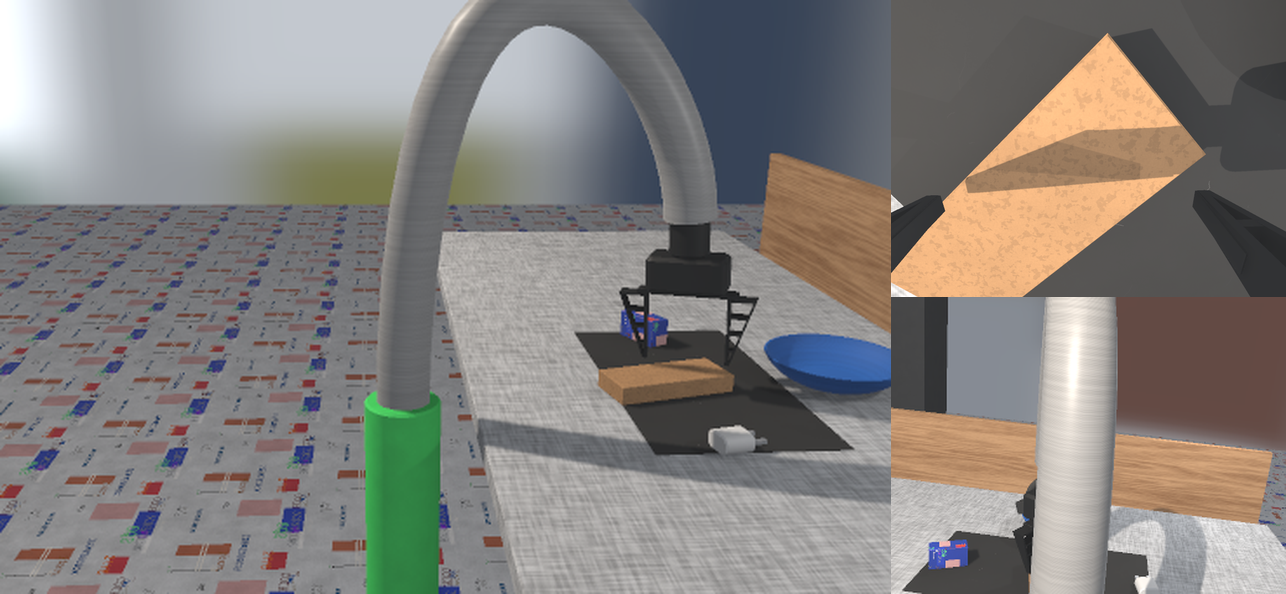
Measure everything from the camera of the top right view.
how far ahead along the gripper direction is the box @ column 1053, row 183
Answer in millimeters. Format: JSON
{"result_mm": 13}
